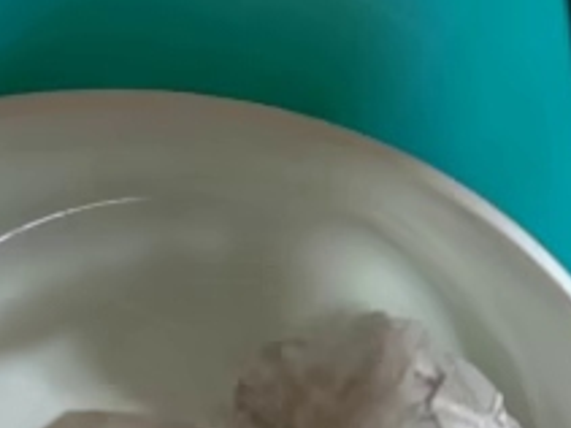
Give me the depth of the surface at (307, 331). Approx. 0.126 metres
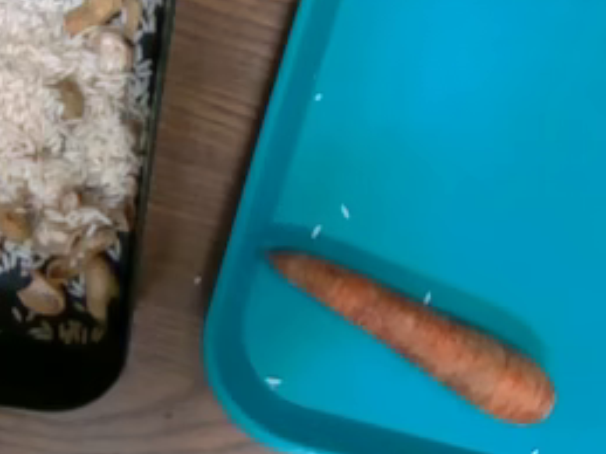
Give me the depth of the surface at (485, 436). Approx. 0.312 metres
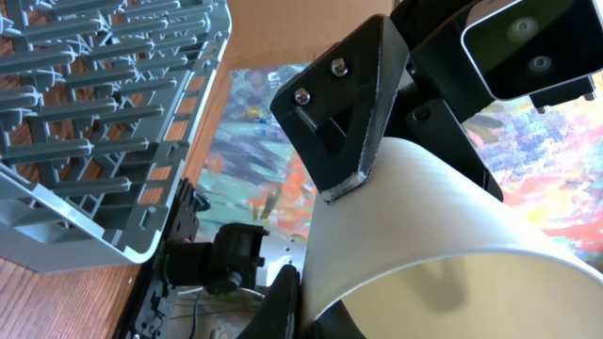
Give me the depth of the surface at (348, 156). Approx. 0.103 metres
